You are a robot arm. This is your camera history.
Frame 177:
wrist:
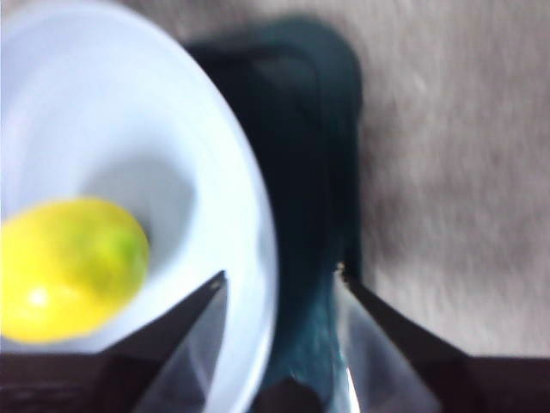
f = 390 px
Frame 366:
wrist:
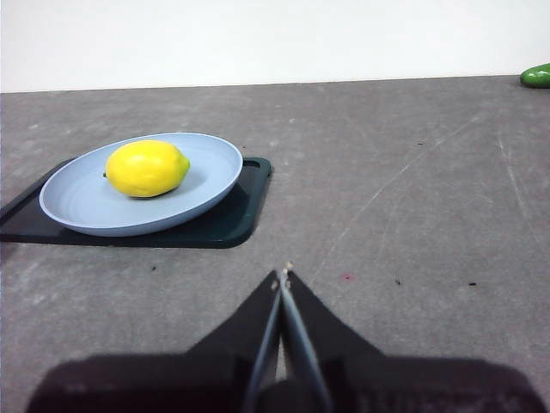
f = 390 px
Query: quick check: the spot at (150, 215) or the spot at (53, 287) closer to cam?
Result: The spot at (53, 287) is in front.
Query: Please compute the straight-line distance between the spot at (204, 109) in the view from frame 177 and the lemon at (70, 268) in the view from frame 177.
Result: Best guess: 72 mm.
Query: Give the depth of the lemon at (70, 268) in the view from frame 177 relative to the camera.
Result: 130 mm from the camera.
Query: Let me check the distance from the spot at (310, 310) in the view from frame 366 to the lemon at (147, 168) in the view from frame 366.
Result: That's roughly 312 mm.
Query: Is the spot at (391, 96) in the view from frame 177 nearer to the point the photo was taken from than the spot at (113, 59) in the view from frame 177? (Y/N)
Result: Y
